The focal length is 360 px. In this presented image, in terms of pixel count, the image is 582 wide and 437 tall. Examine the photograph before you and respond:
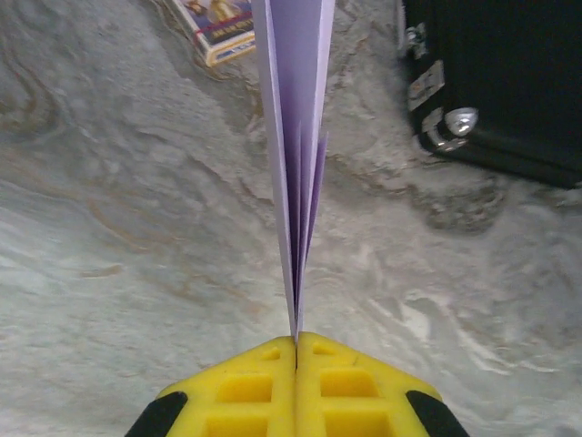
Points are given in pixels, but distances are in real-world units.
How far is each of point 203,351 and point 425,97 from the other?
10.52 inches

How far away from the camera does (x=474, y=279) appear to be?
31.9 cm

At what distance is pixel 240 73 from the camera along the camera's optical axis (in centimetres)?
29.3

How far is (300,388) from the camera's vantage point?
6.5 cm

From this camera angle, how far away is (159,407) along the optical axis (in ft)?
0.20

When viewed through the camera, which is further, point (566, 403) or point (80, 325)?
point (566, 403)

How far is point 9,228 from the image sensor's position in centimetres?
21.8

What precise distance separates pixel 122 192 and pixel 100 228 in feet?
0.09

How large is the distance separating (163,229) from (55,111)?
4.32 inches

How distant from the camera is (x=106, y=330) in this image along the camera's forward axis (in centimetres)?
22.1

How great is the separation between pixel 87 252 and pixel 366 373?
21.6cm

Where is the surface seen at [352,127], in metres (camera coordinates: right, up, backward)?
(0.053, 0.082, -0.316)

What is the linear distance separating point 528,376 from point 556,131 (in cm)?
21.6

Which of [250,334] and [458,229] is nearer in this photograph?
[250,334]

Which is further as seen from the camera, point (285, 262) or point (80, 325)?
point (80, 325)

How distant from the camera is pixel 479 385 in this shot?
29.6 centimetres

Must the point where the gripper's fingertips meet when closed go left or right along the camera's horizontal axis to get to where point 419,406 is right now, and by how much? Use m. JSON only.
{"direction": "right", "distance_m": 0.020}

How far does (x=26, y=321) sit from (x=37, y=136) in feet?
0.39

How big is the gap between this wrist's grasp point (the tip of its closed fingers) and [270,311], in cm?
16.7

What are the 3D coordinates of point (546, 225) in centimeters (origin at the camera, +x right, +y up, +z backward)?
(26.3, -0.7, -36.4)

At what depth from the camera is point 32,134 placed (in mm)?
234

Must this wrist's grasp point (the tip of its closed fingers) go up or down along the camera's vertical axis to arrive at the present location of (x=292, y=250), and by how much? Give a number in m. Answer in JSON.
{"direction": "up", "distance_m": 0.028}

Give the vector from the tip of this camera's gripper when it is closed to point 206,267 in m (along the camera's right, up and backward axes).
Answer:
(-0.061, 0.002, -0.156)

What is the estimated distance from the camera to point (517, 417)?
0.30m

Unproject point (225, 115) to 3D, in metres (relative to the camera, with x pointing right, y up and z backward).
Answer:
(-0.053, 0.082, -0.280)

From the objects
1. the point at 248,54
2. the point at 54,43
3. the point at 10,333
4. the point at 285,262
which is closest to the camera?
the point at 285,262

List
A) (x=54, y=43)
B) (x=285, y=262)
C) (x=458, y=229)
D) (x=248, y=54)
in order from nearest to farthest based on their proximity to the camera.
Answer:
(x=285, y=262) < (x=54, y=43) < (x=248, y=54) < (x=458, y=229)
